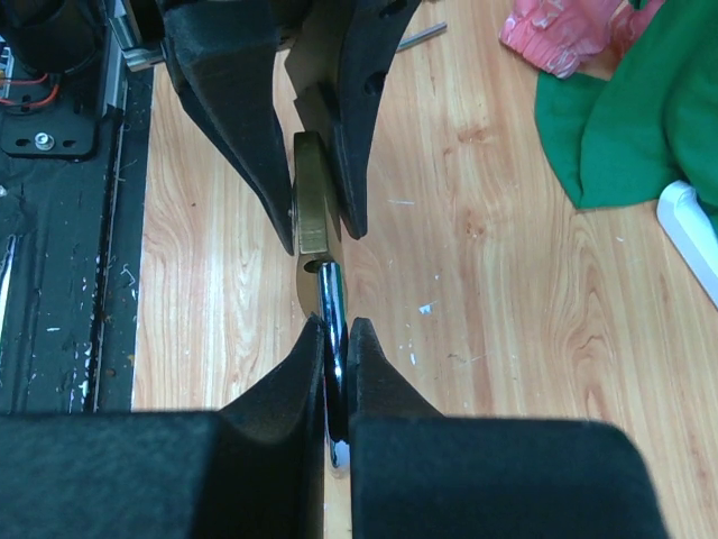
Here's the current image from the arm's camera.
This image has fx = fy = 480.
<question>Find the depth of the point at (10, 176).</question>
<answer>37.9 centimetres.</answer>
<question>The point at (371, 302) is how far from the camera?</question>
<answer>38.9 centimetres.</answer>
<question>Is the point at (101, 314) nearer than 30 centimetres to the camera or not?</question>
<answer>No.</answer>
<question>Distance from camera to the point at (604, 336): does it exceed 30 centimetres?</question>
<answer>Yes.</answer>
